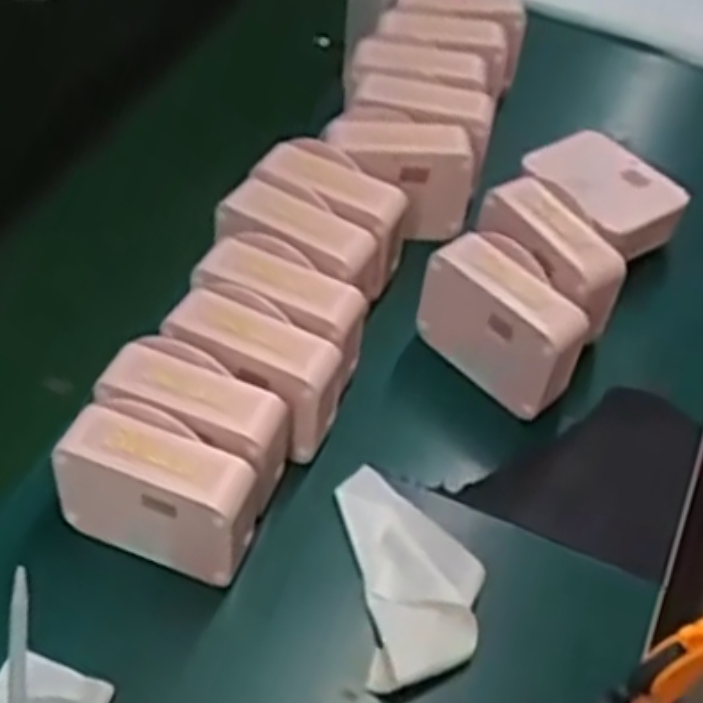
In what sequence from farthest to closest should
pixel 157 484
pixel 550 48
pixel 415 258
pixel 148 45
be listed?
1. pixel 148 45
2. pixel 550 48
3. pixel 415 258
4. pixel 157 484

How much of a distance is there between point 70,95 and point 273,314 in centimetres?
21.1

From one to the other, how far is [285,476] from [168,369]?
0.127 m

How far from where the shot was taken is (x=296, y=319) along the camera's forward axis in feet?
2.442

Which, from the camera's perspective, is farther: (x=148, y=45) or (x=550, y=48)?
(x=148, y=45)

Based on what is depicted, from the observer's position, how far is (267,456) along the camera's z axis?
0.679 metres

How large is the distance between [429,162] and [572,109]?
37.1cm

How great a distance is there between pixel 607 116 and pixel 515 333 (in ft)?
1.661

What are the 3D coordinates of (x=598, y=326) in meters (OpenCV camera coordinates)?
(0.198, -0.020, 0.843)

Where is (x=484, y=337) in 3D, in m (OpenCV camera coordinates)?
(0.101, -0.011, 0.798)

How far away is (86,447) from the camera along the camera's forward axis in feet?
2.146

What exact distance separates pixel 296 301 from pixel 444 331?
141 millimetres

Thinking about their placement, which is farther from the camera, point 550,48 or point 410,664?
point 550,48

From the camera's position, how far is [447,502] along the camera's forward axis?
74.8cm

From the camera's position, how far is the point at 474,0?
1.004 m

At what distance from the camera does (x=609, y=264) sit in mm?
805

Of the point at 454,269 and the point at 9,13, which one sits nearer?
the point at 9,13

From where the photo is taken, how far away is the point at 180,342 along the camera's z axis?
715 millimetres

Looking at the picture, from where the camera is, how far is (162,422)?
67.6 cm

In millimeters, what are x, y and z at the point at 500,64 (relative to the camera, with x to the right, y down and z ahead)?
(146, -280, 1027)

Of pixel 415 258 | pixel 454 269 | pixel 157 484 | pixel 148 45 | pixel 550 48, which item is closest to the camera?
pixel 157 484

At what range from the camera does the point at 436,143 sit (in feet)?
2.892

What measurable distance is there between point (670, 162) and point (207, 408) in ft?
2.452
